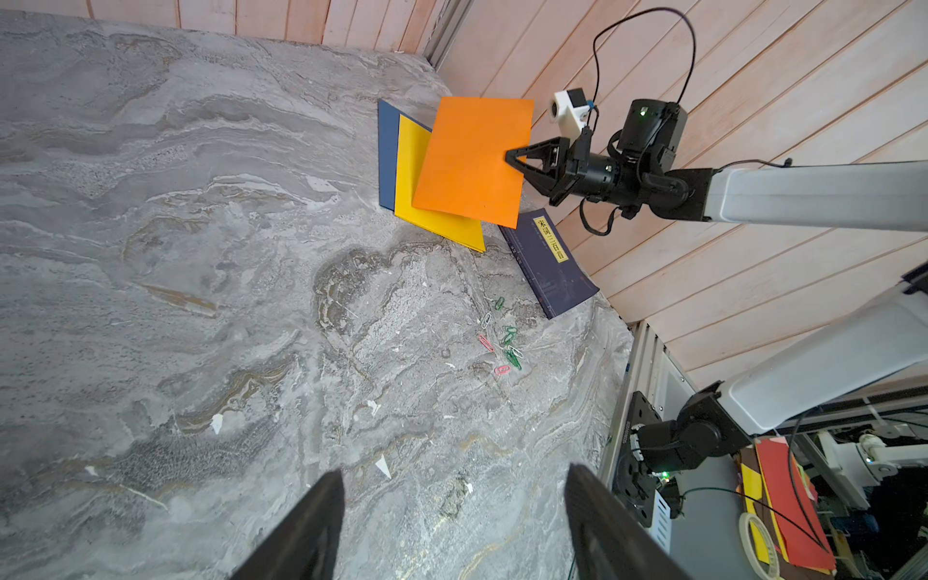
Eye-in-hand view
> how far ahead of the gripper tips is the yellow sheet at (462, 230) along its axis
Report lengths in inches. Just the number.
16.2
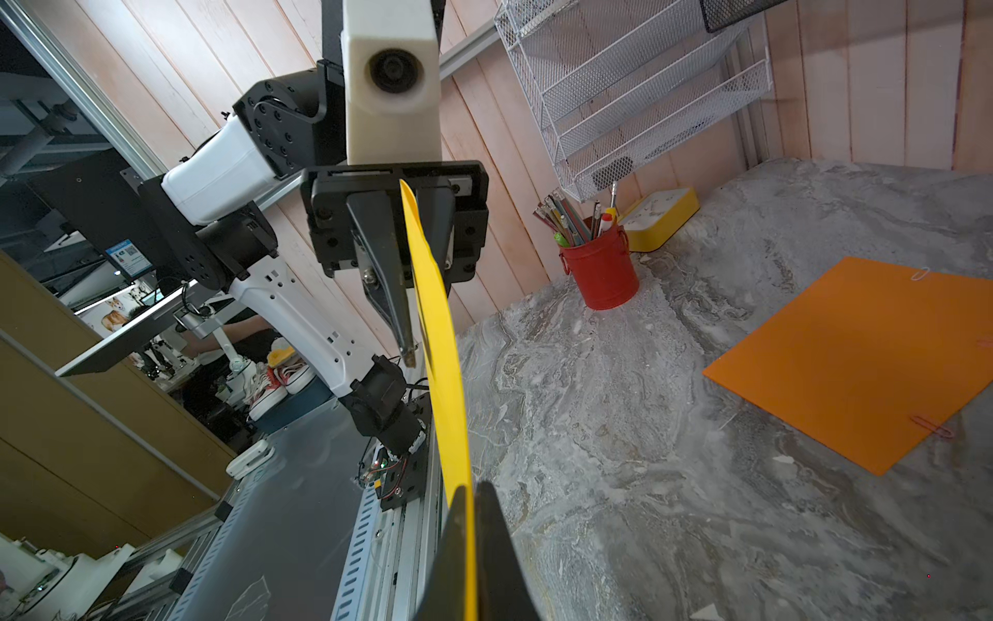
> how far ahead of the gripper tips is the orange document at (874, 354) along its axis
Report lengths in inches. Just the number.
7.8
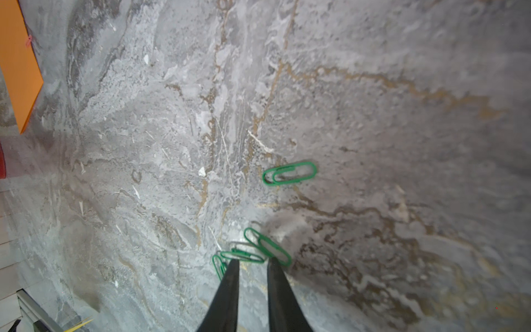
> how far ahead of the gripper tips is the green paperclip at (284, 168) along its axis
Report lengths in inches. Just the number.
0.7
